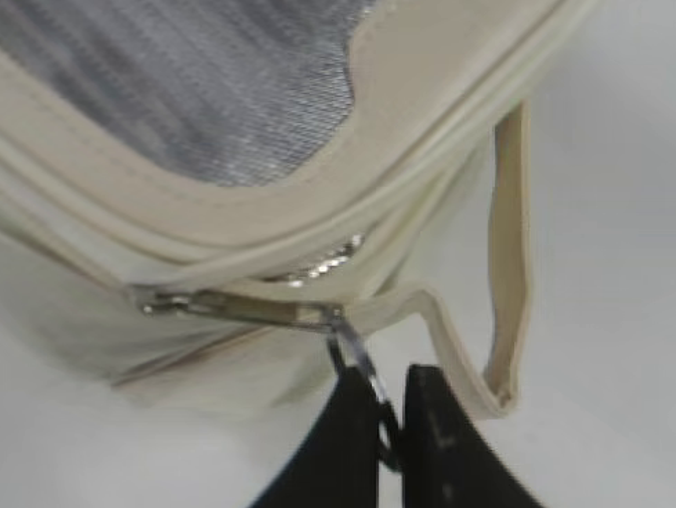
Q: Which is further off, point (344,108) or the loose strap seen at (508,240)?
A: loose strap seen at (508,240)
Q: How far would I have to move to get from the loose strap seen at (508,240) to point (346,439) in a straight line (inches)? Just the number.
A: 7.0
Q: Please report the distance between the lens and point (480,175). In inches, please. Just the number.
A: 10.4
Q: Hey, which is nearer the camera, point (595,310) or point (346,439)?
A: point (346,439)
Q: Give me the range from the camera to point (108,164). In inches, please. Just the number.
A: 4.6
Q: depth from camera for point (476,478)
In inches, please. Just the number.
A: 3.3
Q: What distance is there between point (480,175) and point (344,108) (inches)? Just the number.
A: 6.0
